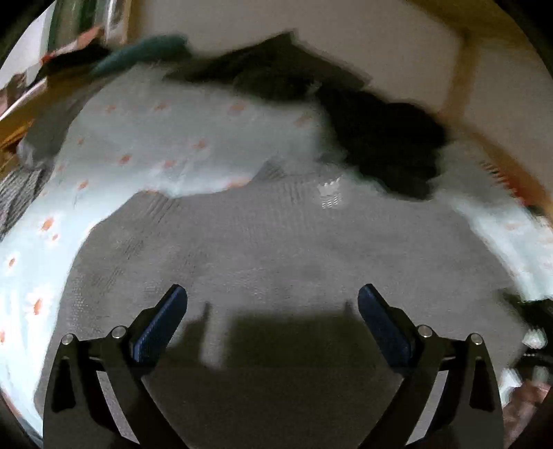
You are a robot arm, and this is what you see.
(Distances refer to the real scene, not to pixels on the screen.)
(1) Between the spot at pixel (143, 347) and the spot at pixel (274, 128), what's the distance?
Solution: about 0.393m
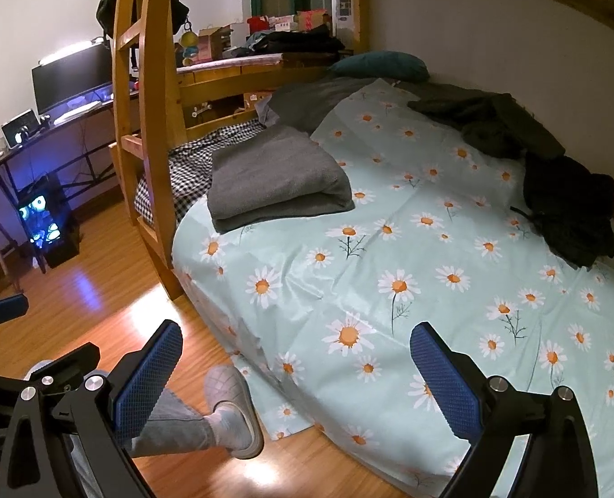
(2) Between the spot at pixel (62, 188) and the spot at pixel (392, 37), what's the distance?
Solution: about 2.098m
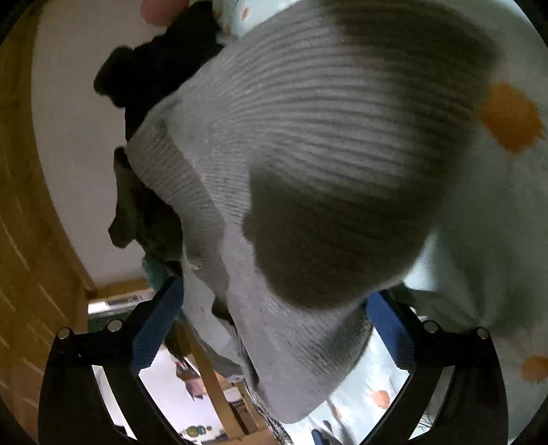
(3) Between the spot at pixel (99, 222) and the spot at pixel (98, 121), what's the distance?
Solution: about 0.554m
